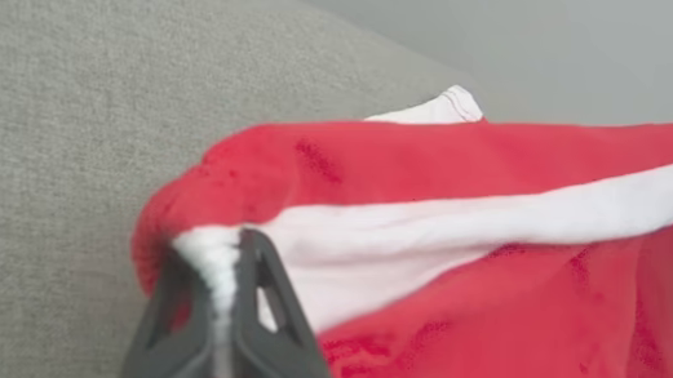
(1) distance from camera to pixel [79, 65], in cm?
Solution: 21.2cm
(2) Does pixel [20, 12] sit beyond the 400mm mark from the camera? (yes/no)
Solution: No
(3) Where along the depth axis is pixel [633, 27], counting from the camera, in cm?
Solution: 84.8cm
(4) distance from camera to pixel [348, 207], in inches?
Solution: 5.7in
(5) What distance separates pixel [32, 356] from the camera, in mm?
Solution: 144mm
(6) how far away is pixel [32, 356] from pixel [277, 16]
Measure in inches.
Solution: 9.0in
